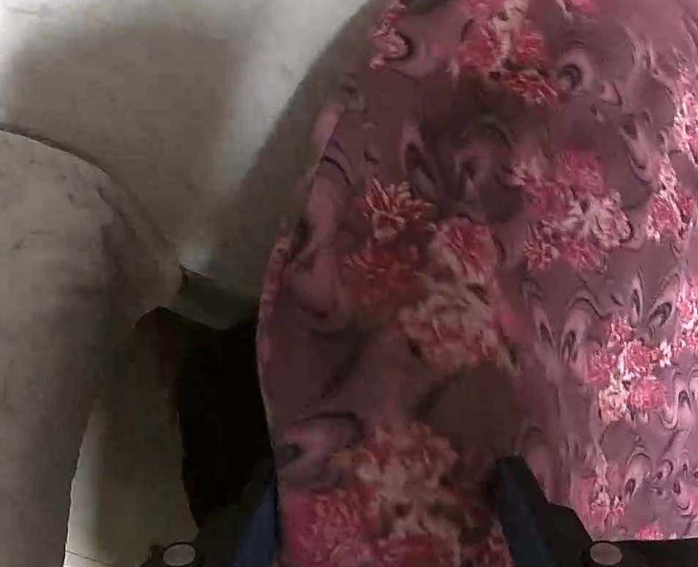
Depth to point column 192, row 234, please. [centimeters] 14.6 centimeters.
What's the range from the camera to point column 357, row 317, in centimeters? 12.0 centimeters.
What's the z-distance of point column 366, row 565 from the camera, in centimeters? 9.9 centimeters.
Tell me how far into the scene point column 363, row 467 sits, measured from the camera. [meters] 0.106 meters.
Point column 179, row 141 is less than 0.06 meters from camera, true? No.
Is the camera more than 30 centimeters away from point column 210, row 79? No.
